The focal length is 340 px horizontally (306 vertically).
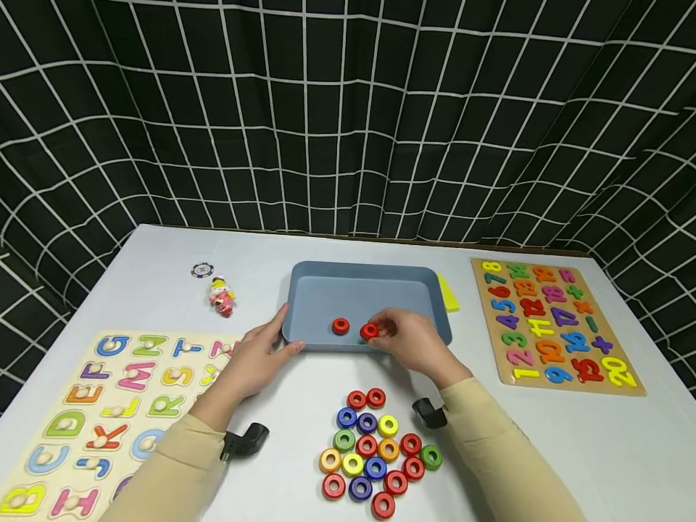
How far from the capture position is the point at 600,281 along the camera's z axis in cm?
70.9

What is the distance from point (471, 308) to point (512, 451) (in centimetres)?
30.6

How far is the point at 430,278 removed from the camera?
663 millimetres

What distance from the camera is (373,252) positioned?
0.720 meters

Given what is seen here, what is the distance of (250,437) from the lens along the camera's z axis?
425 mm

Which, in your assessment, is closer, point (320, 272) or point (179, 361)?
point (179, 361)

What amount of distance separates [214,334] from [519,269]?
1.962ft

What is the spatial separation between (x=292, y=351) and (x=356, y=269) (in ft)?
0.775

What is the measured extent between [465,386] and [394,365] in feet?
0.514

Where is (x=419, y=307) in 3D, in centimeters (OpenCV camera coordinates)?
(13.0, 9.4, 62.5)

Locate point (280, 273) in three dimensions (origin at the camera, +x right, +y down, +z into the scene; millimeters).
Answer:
(-130, 27, 666)

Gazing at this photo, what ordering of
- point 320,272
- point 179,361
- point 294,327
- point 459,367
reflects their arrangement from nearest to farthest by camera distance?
point 459,367 → point 179,361 → point 294,327 → point 320,272

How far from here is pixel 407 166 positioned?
600mm

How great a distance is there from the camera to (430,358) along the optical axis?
0.429m

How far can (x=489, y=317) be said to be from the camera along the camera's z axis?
61.6cm

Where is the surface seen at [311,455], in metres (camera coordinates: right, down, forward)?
(-0.047, 0.278, 0.445)

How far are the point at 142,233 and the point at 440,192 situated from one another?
594 millimetres

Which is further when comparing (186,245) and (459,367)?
(186,245)

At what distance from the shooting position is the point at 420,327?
1.493 feet

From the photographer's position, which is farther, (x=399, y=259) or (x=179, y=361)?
(x=399, y=259)

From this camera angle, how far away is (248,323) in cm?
57.2

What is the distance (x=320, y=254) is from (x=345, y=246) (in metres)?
0.059

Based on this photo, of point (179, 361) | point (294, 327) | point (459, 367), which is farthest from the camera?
point (294, 327)
